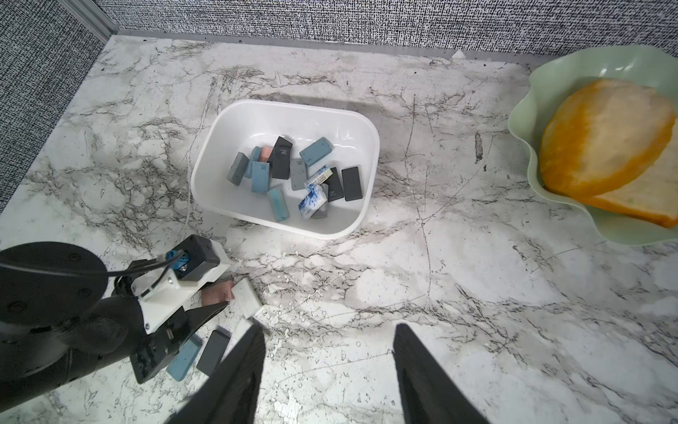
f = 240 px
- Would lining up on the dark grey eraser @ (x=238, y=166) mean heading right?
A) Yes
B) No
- B) No
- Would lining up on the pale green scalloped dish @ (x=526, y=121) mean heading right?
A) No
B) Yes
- B) Yes
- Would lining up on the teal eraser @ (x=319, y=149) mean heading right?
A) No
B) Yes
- A) No
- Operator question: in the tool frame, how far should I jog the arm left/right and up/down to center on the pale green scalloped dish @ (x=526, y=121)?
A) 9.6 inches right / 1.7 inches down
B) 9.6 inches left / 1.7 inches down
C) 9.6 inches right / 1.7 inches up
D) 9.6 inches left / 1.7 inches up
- C) 9.6 inches right / 1.7 inches up
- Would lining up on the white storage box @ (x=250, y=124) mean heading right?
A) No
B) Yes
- A) No
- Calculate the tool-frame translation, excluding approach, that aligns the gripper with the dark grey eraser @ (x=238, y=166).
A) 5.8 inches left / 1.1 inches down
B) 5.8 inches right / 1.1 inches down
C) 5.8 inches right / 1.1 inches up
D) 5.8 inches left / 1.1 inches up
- A) 5.8 inches left / 1.1 inches down
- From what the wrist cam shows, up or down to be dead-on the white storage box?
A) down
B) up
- B) up
